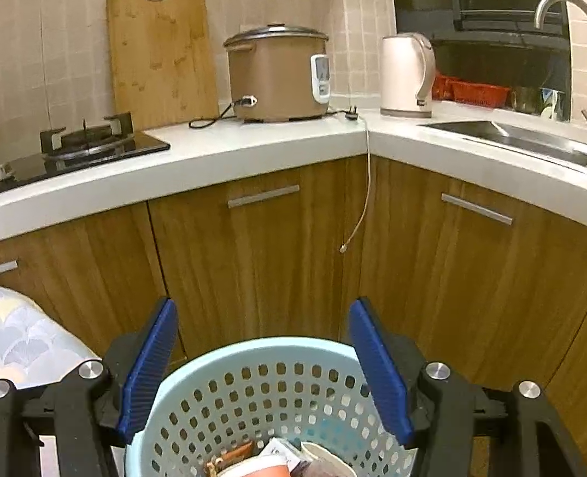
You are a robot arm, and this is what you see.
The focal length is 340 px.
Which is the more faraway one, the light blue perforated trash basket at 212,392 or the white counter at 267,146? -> the white counter
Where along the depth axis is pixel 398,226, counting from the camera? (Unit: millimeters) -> 666 millimeters
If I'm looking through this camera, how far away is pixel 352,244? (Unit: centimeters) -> 75.7 centimeters
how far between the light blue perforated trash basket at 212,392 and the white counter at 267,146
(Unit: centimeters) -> 38.2 centimeters
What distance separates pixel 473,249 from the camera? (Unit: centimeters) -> 52.6 centimeters
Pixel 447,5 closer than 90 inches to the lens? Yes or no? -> yes
